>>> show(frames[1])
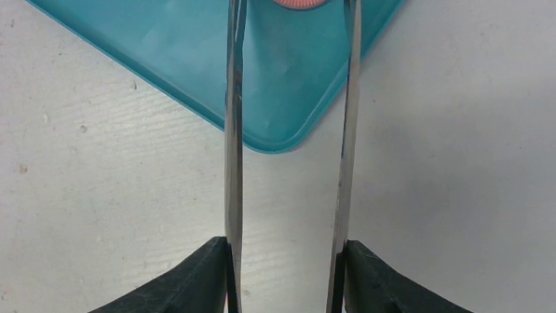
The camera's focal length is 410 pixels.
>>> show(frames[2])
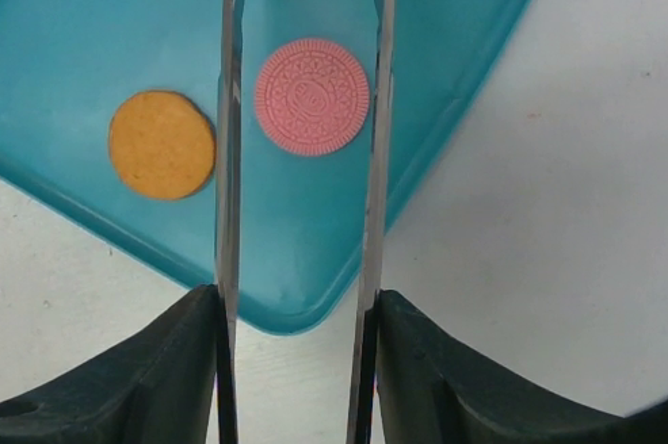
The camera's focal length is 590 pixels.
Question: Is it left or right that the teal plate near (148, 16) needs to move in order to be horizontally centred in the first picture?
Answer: right

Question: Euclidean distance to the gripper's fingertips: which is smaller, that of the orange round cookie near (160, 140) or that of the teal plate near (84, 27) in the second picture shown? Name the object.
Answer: orange round cookie

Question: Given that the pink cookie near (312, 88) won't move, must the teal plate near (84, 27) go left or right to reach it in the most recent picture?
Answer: right

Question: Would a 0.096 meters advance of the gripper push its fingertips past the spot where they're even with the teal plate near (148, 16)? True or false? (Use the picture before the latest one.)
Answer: False.

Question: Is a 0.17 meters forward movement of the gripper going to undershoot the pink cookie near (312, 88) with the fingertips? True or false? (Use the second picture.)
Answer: False.

